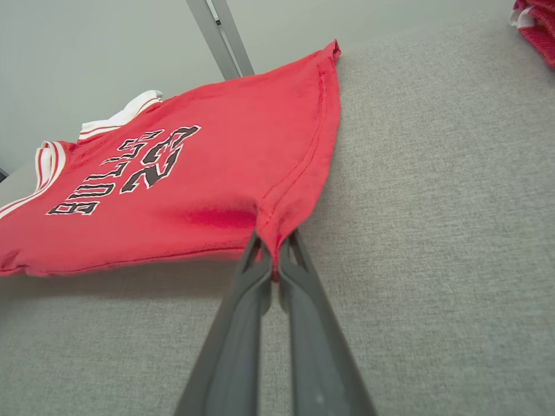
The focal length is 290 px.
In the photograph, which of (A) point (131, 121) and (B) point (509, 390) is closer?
(B) point (509, 390)

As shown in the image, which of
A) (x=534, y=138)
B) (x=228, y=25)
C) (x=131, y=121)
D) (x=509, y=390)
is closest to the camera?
(x=509, y=390)

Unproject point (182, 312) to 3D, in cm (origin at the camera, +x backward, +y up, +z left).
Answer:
(-17.2, -6.4, 5.9)

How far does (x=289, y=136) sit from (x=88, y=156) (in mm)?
296

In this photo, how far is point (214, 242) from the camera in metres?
0.169

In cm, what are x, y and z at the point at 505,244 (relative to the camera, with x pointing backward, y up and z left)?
(-14.0, -1.8, -10.9)

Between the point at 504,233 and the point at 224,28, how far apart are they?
67.8 centimetres

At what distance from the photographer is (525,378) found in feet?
0.360

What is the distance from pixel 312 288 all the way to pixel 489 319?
0.102 metres

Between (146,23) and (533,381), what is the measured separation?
0.814 metres

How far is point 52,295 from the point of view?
0.218m

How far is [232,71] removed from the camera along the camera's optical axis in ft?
2.286

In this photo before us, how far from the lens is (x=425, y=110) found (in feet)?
0.708

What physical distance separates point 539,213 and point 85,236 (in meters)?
0.288

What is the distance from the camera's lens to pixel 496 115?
192mm

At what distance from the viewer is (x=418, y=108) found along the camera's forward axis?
0.722ft

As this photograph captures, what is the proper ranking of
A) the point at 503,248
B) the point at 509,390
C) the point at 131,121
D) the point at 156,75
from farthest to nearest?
the point at 156,75 > the point at 131,121 > the point at 503,248 > the point at 509,390

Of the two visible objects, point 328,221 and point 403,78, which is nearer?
point 328,221

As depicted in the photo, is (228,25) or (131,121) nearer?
(131,121)

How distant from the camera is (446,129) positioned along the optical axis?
0.196 meters

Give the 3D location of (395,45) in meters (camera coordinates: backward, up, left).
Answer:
(-0.306, 0.173, -0.125)

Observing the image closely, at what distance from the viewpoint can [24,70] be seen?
0.720m

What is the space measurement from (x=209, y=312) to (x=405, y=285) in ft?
0.354
